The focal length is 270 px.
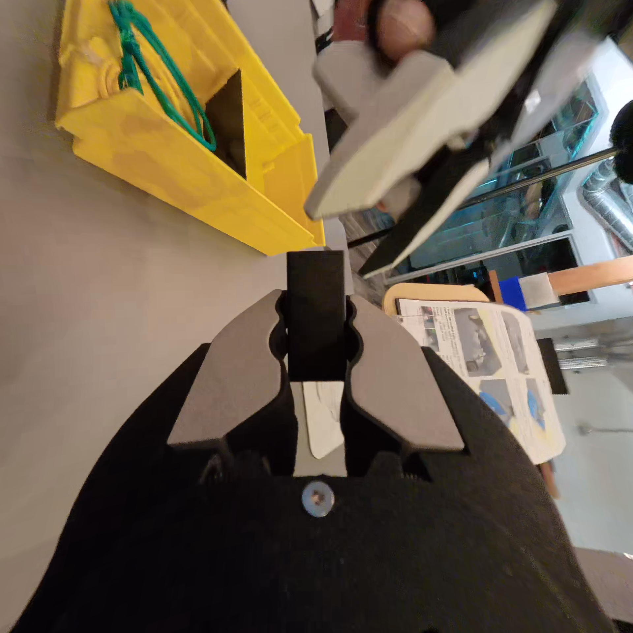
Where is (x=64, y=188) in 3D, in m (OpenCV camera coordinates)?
(-0.209, -0.106, 0.220)

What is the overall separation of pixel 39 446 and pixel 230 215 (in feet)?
0.88

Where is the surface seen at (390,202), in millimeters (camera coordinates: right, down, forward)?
(47, -72, 169)

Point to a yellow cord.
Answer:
[103, 75]

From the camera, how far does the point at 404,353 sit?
0.09m

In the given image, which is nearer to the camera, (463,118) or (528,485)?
(528,485)

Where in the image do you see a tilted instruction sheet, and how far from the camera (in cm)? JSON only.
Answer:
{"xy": [479, 359], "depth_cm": 47.2}

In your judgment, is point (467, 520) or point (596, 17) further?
point (596, 17)

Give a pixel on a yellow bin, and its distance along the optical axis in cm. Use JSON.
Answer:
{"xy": [192, 178], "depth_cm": 25.9}

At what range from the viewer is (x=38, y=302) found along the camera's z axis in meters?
0.19

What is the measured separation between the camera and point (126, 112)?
0.624 ft

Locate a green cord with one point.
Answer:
(161, 75)

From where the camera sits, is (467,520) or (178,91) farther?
(178,91)

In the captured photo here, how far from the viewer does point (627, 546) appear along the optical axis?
10.272ft

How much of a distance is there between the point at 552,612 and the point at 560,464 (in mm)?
5080

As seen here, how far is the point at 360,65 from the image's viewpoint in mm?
95

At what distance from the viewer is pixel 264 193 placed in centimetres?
46.7

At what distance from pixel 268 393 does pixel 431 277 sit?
511.6 cm

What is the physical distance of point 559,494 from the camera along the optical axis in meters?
3.43

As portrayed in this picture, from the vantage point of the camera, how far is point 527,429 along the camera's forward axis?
457 millimetres

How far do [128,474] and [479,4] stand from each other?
148 mm
